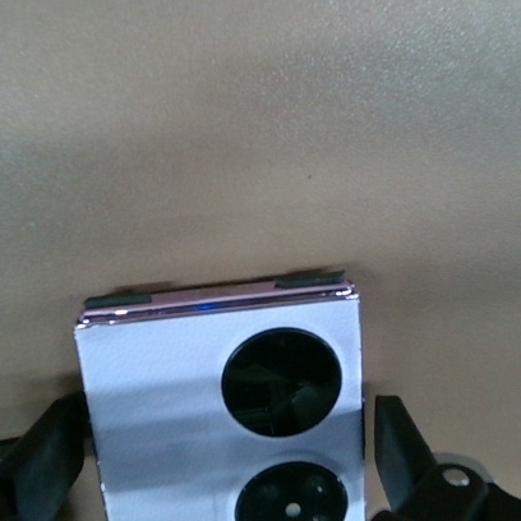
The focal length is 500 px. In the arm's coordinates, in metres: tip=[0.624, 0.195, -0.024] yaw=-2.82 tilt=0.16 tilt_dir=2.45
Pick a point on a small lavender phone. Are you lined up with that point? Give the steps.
Small lavender phone: at (157, 418)
Going straight down, the gripper lands at: (230, 407)
Offset right in the picture ≈ -0.020 m
Offset up in the picture ≈ 0.017 m (measured in the arm's xy plane; from this camera angle, the point appears below the landing spot)
Picture right, in the arm's axes = (cos(yaw), sin(yaw)) = (cos(-2.82), sin(-2.82)) = (-0.949, -0.316)
Picture up, in the arm's axes = (-sin(yaw), cos(yaw)) = (0.316, -0.949)
Move = offset right · picture right + offset up · picture up = -0.020 · (-0.949, -0.316) + 0.017 · (0.316, -0.949) = (0.024, -0.010) m
Target = tip + move = (0.624, 0.195) + (0.024, -0.010) = (0.648, 0.185) m
Distance to move = √(0.024² + (-0.010)²) = 0.026 m
Lined up (within 0.02 m)? 0.026 ≥ 0.02, so no
